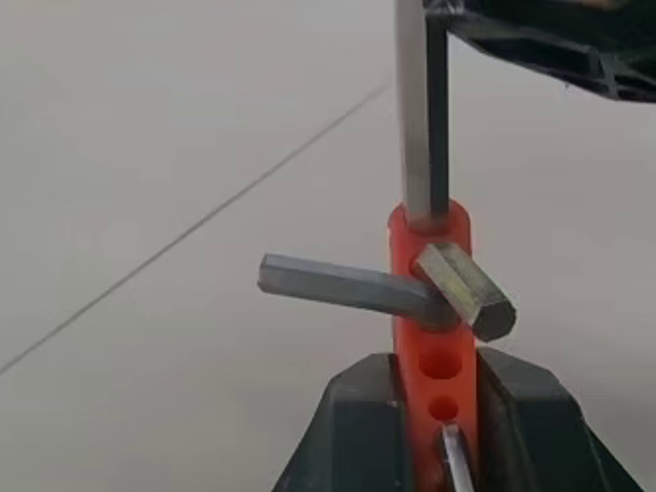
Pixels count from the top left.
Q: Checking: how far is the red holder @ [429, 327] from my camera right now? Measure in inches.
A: roughly 3.1 inches
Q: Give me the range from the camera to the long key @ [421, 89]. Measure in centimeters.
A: roughly 8.2 centimeters
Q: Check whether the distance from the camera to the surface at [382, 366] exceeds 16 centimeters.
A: no
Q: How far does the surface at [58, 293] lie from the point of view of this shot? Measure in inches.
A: roughly 11.8 inches
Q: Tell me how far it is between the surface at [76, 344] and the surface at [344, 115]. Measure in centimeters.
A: roughly 22.9 centimeters
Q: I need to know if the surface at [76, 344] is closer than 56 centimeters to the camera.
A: yes
